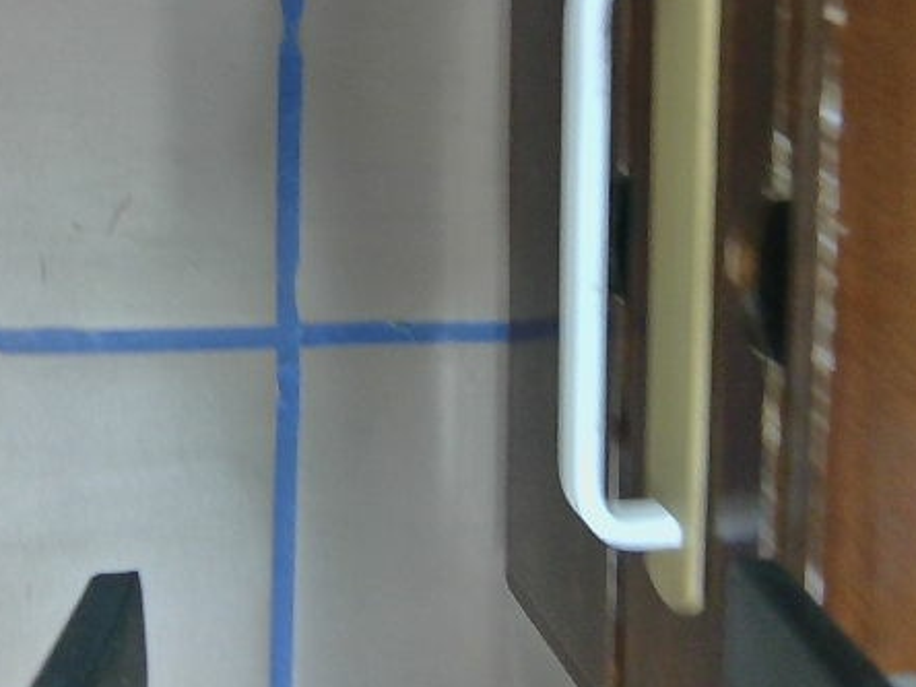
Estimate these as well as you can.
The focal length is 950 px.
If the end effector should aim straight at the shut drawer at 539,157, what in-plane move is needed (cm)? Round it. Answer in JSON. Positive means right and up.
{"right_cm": 6, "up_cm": 7}
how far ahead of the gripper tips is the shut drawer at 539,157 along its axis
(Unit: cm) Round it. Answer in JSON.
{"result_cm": 23}
